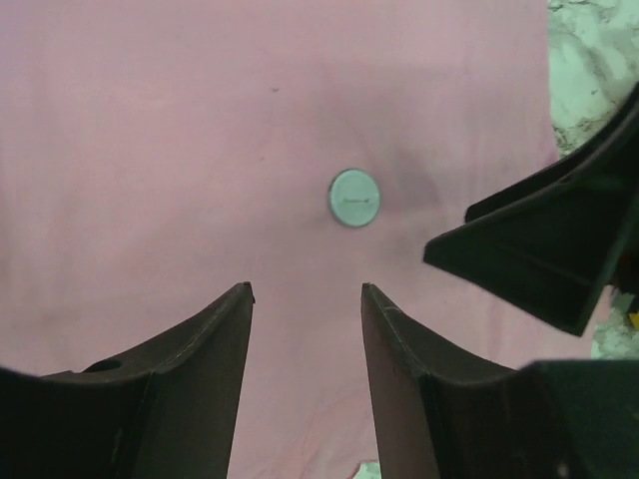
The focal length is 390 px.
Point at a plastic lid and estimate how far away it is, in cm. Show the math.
Position in the image: (353, 192)
Opposite edges: (354, 169), (354, 227)
Size in pixels = 227 − 169 = 58 px
Actual size ≈ 4.3 cm
Distance from the camera = focal length × actual size ÷ size in pixels = 390 × 4.3 ÷ 58 = 28.9 cm
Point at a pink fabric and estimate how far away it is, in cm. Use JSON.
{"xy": [178, 134], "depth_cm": 24.0}
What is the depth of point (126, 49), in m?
0.23
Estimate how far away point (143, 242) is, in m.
0.23
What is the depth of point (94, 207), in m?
0.22
